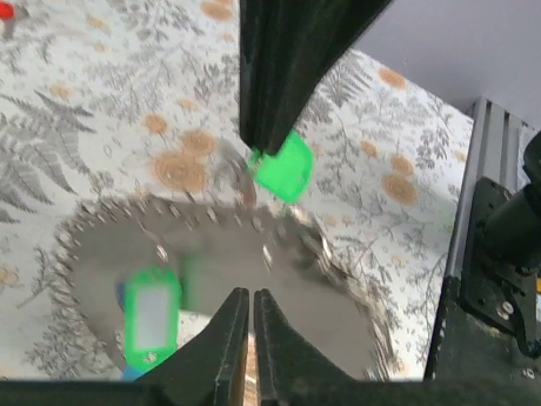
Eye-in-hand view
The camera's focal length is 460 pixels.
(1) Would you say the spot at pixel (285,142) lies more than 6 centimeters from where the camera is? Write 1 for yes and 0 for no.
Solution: 1
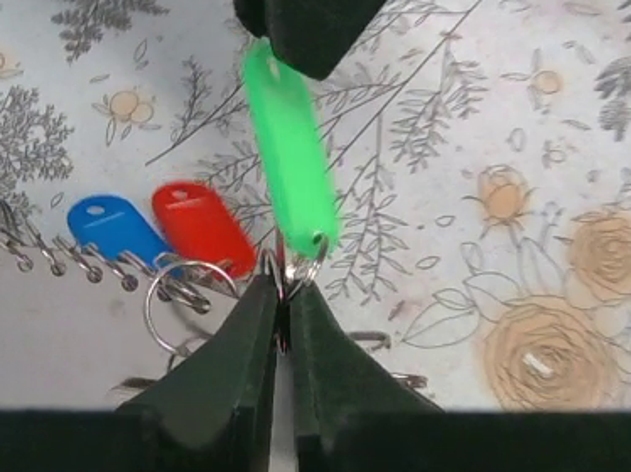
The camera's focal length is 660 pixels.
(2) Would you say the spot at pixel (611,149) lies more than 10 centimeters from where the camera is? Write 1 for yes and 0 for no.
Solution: 1
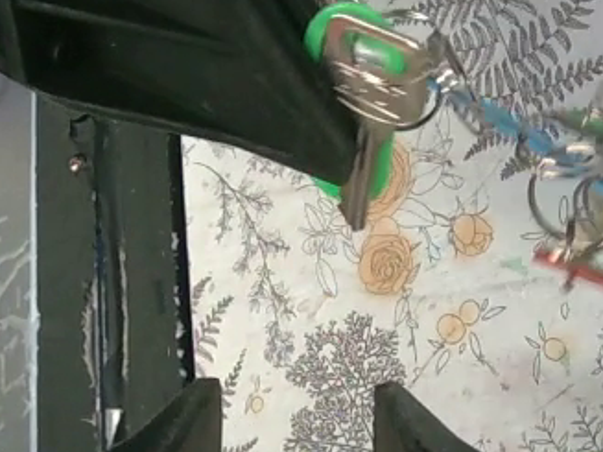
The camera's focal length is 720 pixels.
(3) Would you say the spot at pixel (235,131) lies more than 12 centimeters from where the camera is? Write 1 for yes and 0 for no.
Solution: 1
